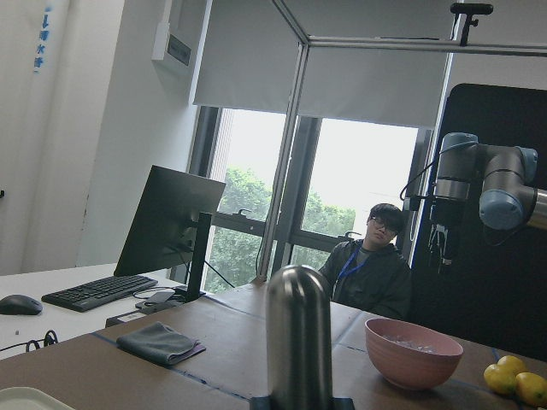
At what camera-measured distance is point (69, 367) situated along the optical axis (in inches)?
24.82

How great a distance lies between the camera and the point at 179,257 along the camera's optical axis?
4.439ft

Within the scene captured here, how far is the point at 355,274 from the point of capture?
219.0 centimetres

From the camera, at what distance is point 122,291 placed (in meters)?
1.34

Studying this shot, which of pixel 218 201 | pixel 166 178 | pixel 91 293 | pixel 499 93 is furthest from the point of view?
pixel 499 93

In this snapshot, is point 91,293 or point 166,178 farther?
point 91,293

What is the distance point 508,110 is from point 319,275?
2412 mm

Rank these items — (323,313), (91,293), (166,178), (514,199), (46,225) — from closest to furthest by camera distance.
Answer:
(323,313) < (514,199) < (166,178) < (91,293) < (46,225)

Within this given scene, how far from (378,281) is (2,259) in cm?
215.4

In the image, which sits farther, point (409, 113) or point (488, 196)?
point (409, 113)

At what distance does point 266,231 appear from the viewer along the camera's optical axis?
4.953 feet

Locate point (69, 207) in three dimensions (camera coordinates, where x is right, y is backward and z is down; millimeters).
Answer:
(-1173, -2282, -1)

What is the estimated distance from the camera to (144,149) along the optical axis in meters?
2.60

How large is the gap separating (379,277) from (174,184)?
1.36 m

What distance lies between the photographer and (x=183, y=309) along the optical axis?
3.345 ft

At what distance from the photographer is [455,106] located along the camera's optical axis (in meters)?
2.22

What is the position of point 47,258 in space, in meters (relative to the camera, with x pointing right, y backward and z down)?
(-1.327, -2.325, 0.299)

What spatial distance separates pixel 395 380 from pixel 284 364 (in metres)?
0.73

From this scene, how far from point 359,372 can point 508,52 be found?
1054 millimetres

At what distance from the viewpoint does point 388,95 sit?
248.7 centimetres

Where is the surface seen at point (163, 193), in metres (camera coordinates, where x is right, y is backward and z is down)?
(-0.315, -1.137, -0.040)

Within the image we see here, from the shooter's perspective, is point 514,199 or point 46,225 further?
point 46,225

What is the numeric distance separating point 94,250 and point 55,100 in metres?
0.91
